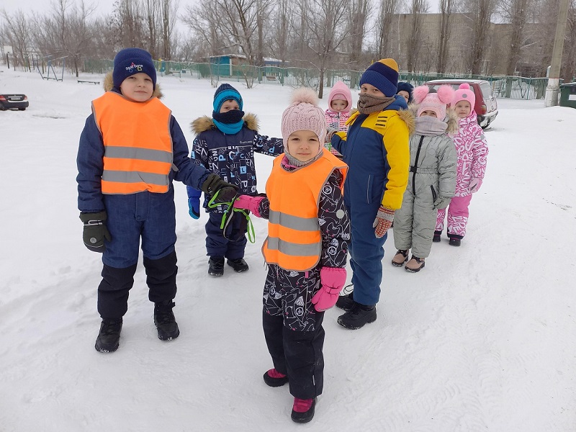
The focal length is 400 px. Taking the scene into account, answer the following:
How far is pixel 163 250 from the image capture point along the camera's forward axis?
2.79 meters

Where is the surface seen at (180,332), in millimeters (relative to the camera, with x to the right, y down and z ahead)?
(-792, 856, 2969)

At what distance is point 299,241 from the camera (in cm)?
213

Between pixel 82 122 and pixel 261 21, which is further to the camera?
pixel 261 21

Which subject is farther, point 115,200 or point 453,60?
point 453,60

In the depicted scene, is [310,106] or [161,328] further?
[161,328]

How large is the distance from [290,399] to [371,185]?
1.54 meters

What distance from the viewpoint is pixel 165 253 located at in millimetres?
2828

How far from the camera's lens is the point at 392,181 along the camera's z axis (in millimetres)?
2816

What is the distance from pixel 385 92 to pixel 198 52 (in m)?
45.2

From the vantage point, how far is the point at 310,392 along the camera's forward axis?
2.22 metres

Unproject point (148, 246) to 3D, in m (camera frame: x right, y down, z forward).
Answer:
(-0.95, 0.21, 2.74)

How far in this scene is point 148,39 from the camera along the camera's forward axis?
126 feet

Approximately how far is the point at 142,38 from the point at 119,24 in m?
2.38

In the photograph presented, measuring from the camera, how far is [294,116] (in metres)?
2.06

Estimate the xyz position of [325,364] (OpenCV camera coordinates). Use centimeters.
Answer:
(25, 100, 270)

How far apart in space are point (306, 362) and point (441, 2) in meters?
39.3

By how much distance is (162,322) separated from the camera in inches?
115

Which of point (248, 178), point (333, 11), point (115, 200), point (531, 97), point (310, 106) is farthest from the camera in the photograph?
point (531, 97)

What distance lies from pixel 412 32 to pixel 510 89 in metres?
9.32

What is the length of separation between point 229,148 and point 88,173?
4.35ft

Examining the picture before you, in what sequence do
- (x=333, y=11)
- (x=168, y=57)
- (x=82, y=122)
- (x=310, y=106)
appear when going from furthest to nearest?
(x=168, y=57), (x=333, y=11), (x=82, y=122), (x=310, y=106)

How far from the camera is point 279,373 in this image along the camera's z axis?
8.15 ft
